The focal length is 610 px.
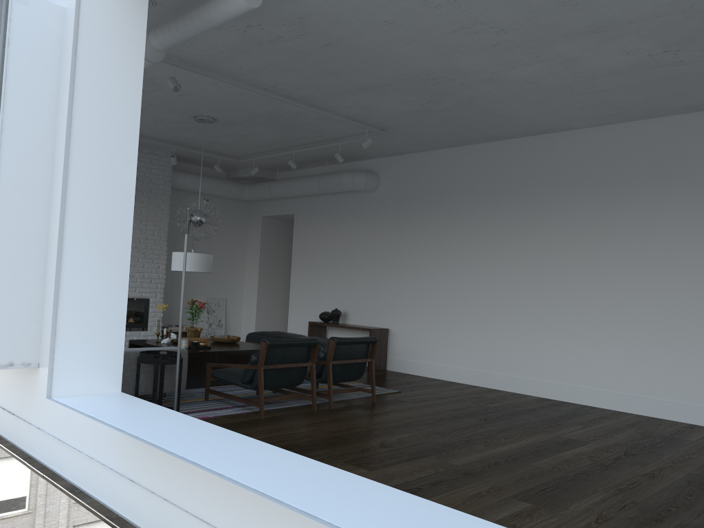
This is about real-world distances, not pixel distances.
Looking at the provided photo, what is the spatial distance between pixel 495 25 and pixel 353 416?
3538 mm

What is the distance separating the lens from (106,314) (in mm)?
3064

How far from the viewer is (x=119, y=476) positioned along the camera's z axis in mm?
3076

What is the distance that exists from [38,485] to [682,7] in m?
15.9

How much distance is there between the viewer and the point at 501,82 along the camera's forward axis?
229 inches

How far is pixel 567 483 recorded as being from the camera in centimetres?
395

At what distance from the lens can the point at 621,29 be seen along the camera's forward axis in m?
4.54

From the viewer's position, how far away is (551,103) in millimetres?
6356

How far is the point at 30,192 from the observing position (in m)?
3.88

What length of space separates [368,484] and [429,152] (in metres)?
7.36

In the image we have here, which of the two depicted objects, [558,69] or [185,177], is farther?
[185,177]

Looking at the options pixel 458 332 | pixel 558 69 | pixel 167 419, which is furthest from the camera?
pixel 458 332

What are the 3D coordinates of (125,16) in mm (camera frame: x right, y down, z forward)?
(-1157, -1263, 3115)

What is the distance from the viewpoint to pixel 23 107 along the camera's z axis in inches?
151

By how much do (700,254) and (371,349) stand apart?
3.52 meters

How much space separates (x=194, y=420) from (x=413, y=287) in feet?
21.1

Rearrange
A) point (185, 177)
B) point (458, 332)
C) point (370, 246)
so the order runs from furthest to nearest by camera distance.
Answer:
point (185, 177) → point (370, 246) → point (458, 332)

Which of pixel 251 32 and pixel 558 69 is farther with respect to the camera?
pixel 558 69

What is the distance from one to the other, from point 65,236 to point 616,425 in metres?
5.21

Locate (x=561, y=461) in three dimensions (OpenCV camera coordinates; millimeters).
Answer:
(1539, 1453, 4482)

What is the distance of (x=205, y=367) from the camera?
6670 mm

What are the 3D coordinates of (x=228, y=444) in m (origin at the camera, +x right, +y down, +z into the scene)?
(-0.45, 0.66, 2.23)

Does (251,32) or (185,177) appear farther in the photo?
(185,177)
